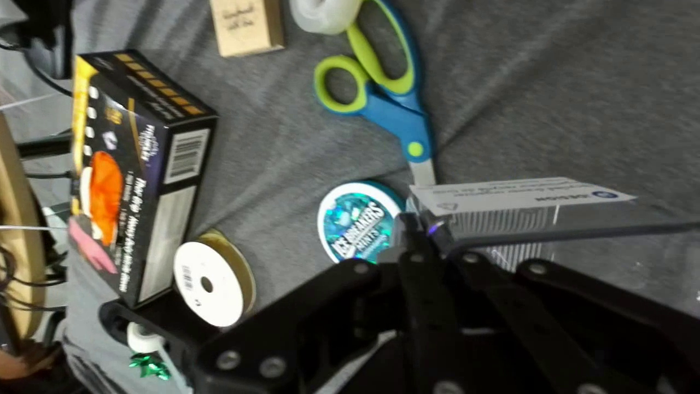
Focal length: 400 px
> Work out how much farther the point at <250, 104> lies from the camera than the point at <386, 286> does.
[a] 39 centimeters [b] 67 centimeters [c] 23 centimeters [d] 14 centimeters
[c] 23 centimeters
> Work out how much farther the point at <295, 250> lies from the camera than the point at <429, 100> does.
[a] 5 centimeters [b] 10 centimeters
[b] 10 centimeters
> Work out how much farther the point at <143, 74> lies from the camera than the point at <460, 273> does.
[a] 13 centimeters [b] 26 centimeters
[b] 26 centimeters
